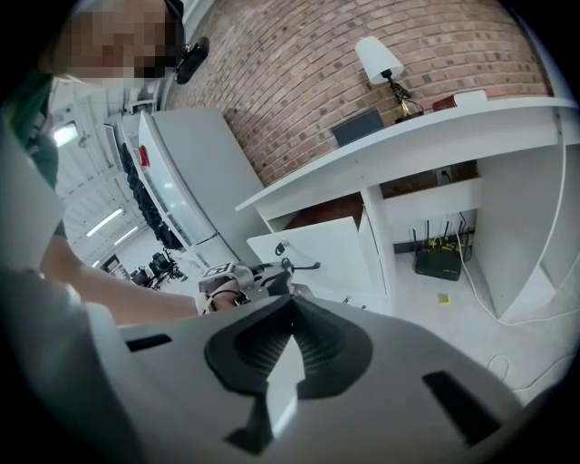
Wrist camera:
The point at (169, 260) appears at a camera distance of four hundred thirteen centimetres.
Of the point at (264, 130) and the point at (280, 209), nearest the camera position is the point at (280, 209).
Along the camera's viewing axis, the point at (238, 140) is ninety-two centimetres out.
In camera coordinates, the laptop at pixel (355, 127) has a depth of forty-four centimetres.
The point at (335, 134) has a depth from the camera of forty-nine centimetres.
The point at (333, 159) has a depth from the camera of nineteen centimetres.
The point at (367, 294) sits forty-two centimetres from the camera.
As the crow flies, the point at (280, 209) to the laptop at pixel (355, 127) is forty-five centimetres.
